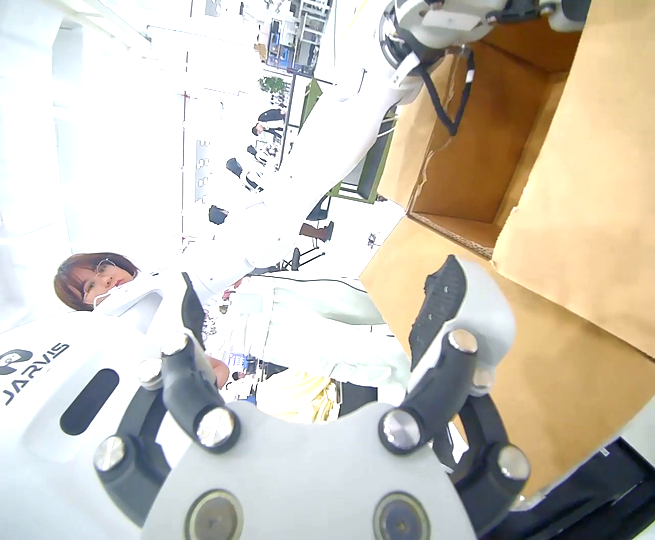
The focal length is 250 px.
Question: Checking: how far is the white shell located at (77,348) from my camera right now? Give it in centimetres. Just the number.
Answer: 22.9

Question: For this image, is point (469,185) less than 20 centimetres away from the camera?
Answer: No

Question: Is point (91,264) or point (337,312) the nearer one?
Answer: point (91,264)

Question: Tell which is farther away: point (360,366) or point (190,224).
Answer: point (190,224)

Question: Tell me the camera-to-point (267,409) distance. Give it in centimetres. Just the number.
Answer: 125.9

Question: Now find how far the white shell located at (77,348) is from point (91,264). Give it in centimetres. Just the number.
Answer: 55.3

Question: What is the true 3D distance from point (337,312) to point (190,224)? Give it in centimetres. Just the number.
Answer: 641.3

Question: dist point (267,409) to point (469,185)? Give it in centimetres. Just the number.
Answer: 136.9

